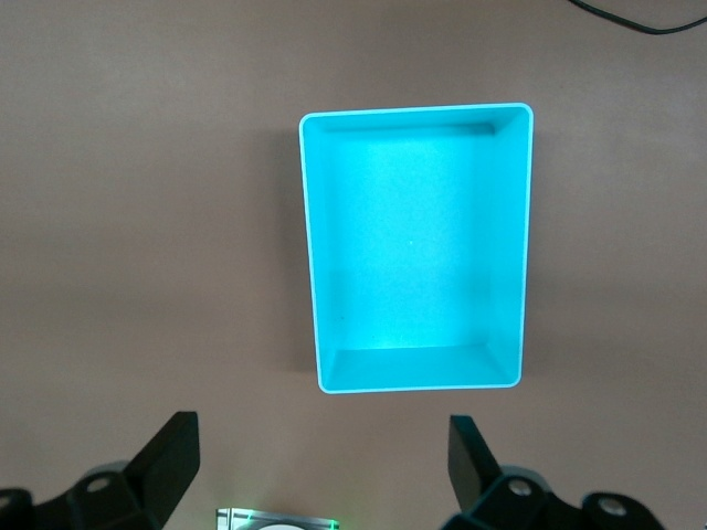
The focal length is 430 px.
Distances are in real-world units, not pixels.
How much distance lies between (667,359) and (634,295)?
0.114 metres

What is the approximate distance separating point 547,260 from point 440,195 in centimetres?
17.2

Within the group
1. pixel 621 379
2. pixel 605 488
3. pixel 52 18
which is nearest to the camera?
pixel 52 18

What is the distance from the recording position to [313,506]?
67.3 centimetres

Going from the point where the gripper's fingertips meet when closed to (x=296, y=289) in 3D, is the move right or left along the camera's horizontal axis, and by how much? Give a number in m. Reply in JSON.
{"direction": "left", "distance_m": 0.071}

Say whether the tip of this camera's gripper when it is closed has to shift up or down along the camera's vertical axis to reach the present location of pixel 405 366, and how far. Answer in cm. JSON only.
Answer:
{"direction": "down", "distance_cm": 6.8}

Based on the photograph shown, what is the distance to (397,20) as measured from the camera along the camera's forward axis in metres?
0.510

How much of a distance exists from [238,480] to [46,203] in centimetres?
48.8

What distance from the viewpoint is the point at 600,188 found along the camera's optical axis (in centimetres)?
55.2

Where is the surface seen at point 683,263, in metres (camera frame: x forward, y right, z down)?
(0.573, 0.443, -0.005)

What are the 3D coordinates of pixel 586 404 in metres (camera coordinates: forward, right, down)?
(0.624, 0.338, 0.203)

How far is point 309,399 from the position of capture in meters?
0.629

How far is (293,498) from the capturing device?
670 millimetres

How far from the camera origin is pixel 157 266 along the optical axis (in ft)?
1.922

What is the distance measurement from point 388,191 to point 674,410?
20.95 inches

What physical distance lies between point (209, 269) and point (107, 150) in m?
0.200

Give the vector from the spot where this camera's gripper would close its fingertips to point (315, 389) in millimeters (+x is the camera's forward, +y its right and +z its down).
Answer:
(462, -49, 120)

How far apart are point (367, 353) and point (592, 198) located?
1.192 feet

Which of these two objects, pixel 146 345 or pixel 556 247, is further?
pixel 146 345

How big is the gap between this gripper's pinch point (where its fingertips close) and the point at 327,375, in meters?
0.360

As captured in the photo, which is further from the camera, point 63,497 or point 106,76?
point 106,76

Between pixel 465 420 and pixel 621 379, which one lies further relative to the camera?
pixel 621 379

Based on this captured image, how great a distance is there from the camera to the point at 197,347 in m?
0.613

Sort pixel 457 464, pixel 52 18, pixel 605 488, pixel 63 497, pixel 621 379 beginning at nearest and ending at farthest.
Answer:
pixel 63 497 → pixel 457 464 → pixel 52 18 → pixel 621 379 → pixel 605 488

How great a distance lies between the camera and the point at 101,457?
658mm

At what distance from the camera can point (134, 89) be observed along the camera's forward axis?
533mm

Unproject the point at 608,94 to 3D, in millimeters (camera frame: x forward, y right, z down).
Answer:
(526, 313, -214)
